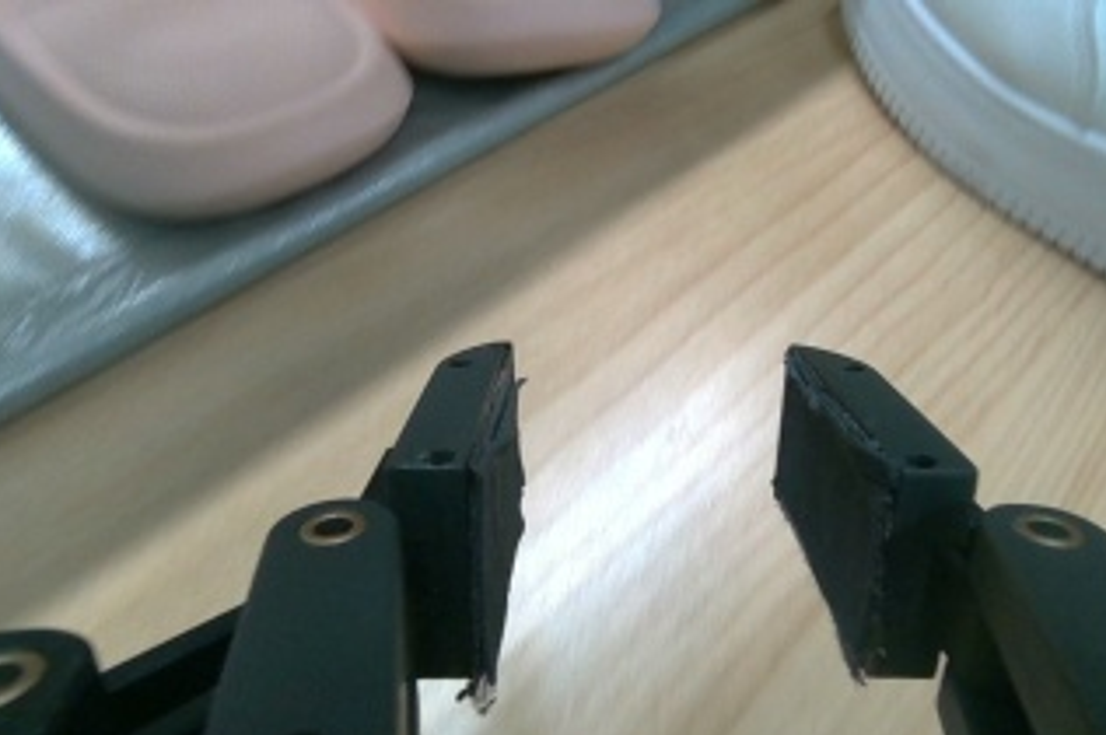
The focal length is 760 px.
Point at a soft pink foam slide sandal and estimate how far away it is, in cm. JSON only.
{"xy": [460, 36], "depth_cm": 20.0}
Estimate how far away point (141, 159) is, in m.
0.172
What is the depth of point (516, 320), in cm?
18.8
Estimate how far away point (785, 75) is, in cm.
25.4
